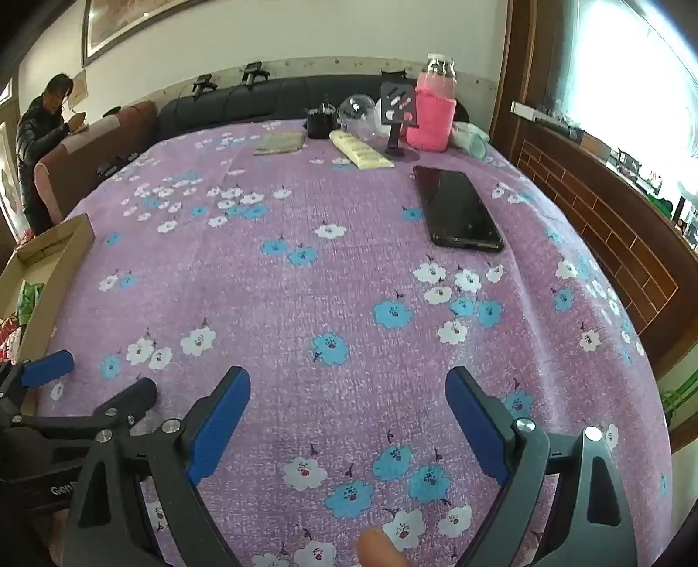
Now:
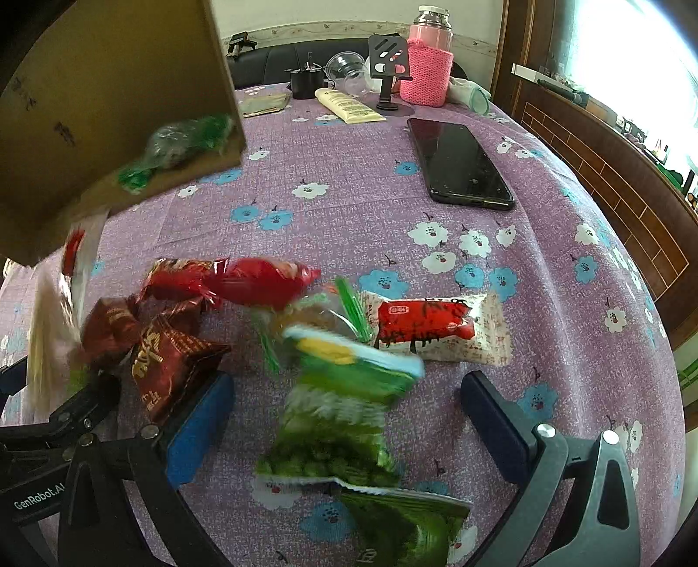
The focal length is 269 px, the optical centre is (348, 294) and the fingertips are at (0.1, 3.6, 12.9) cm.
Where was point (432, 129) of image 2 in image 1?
[434, 178]
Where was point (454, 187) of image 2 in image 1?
[452, 232]
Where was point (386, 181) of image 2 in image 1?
[394, 226]
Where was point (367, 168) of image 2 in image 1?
[378, 213]
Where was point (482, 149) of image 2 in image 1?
[478, 196]
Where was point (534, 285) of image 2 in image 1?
[516, 313]
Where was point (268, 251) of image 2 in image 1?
[297, 282]
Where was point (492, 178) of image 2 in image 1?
[485, 223]
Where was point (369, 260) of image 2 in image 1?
[381, 293]
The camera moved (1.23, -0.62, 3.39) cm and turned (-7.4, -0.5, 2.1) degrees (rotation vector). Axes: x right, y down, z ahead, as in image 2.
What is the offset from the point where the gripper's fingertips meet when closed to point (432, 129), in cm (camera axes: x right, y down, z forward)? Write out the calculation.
In image 1: (434, 178)
Lens distortion: too large to triangulate
Depth ~ 24.3 cm
Right of the camera ~ 9.1 cm
Down from the camera ~ -18.0 cm
Offset = (right, down, depth) - fingertips = (9.1, -18.0, 24.3) - (0.1, 3.6, 12.9) = (9.0, -21.6, 11.4) cm
Would the fingertips close on that exact spot? no
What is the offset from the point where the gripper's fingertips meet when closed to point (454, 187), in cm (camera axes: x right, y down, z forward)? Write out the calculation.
In image 1: (452, 232)
Lens distortion: too large to triangulate
Depth ~ 18.5 cm
Right of the camera ~ 8.2 cm
Down from the camera ~ -8.3 cm
Offset = (right, down, depth) - fingertips = (8.2, -8.3, 18.5) - (0.1, 3.6, 12.9) = (8.1, -11.9, 5.6) cm
Would the fingertips close on that exact spot? no
